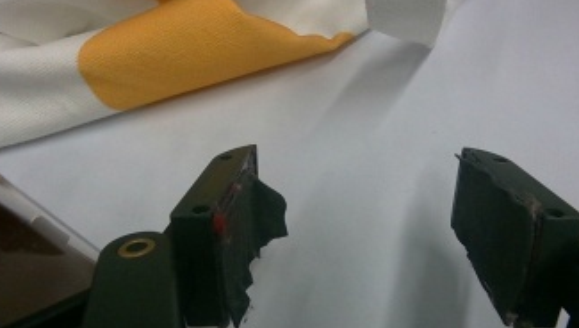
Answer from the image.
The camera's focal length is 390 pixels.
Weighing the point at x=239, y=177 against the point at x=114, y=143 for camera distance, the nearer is the point at x=239, y=177.
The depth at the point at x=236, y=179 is 81mm.
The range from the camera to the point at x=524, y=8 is 168mm.
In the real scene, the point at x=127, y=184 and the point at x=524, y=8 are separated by 184mm, point to point.
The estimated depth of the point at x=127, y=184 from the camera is 137mm.
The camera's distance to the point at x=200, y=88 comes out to 159mm.
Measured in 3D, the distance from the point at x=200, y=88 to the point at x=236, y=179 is 89mm.
